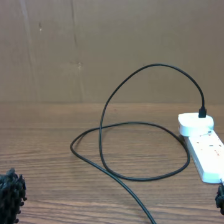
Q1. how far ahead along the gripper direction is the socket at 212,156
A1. 0.221 metres

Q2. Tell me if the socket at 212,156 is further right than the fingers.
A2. yes

